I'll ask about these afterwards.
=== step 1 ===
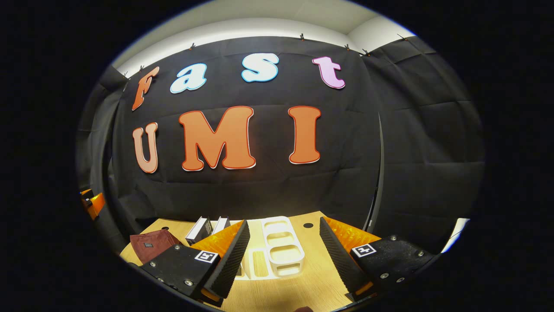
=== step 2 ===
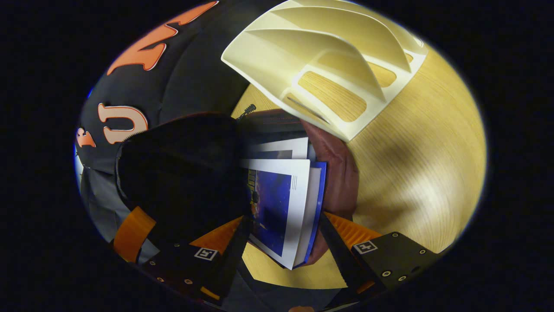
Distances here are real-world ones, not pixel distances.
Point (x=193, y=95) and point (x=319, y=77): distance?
Just about 43.4cm.

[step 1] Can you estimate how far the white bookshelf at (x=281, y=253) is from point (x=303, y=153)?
Roughly 51.8cm.

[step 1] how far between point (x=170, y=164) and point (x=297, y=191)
Estimated: 70.4cm.

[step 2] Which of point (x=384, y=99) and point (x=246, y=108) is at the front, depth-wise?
The closer one is point (x=384, y=99).

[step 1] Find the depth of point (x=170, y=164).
Close to 56.2cm.

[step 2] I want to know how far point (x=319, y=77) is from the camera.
21.4cm.

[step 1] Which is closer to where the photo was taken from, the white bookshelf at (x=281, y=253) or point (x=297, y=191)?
The white bookshelf at (x=281, y=253) is closest.

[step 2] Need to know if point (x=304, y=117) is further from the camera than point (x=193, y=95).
no

